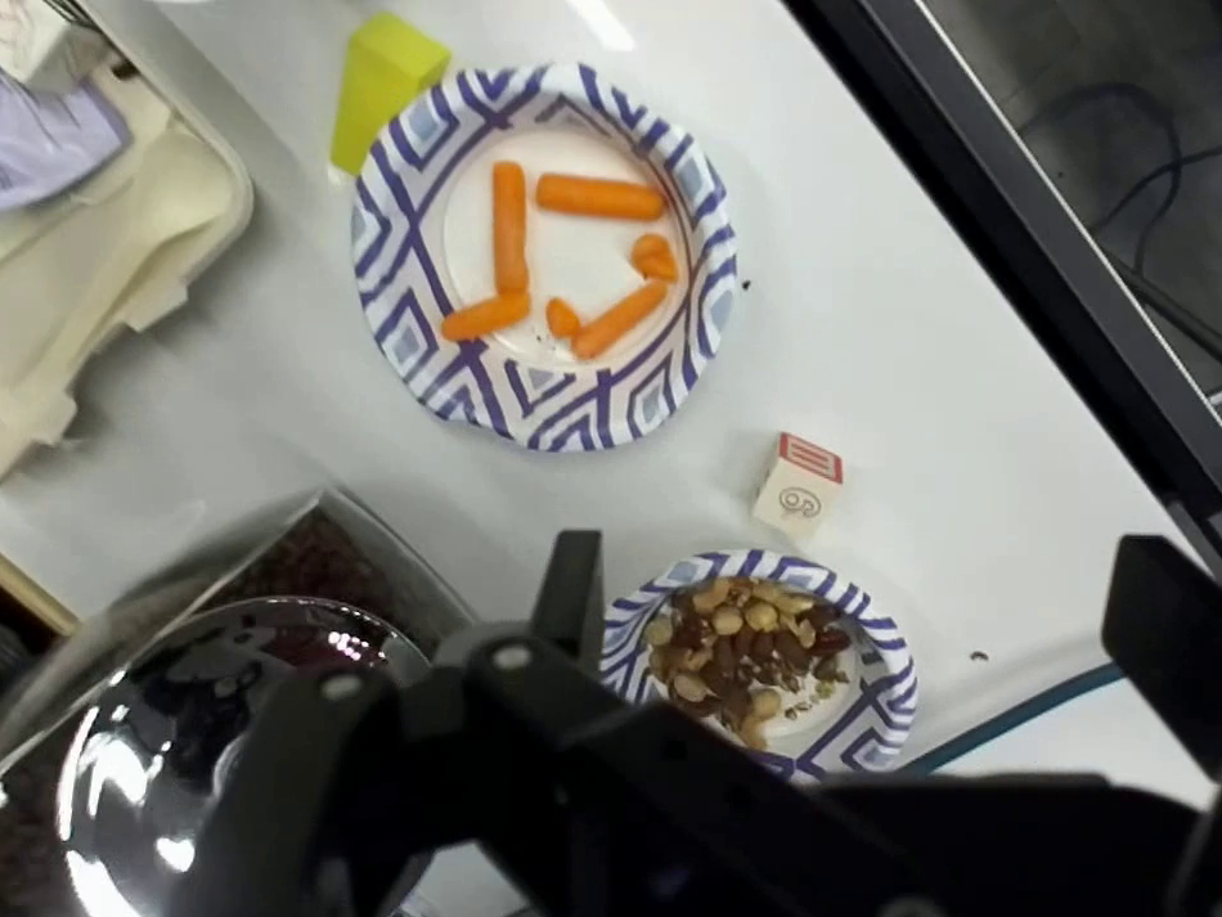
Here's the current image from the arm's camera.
1. Which side edge of the image is the nut dish at pixel (889, 662) not close to, left or right?
Left.
2. Suppose a toy car drives from the nut dish at pixel (889, 662) straight to the photo's left side. Does it have to cross the middle of the photo?
Yes.
